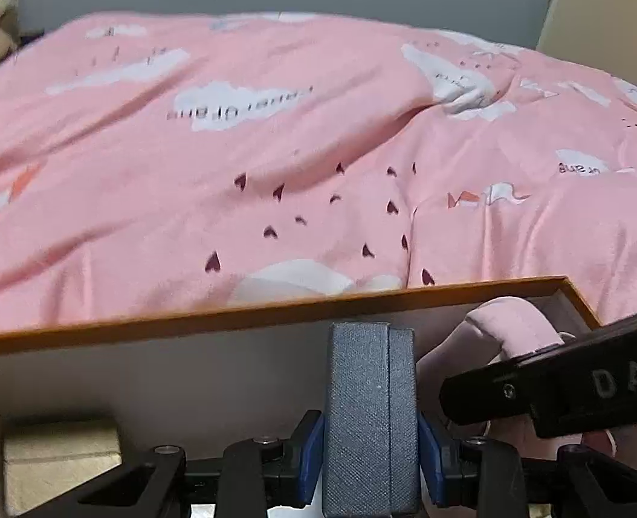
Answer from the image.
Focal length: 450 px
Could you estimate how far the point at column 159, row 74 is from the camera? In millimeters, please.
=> Roughly 543 mm from the viewpoint.
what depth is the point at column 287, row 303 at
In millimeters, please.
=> Estimated at 171 mm.
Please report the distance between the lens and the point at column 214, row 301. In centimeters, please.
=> 26.6 cm.
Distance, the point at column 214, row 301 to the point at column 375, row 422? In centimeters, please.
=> Approximately 15.3 cm.
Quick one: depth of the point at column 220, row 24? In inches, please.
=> It's 35.2 in away.
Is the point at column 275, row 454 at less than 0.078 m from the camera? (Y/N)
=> N.
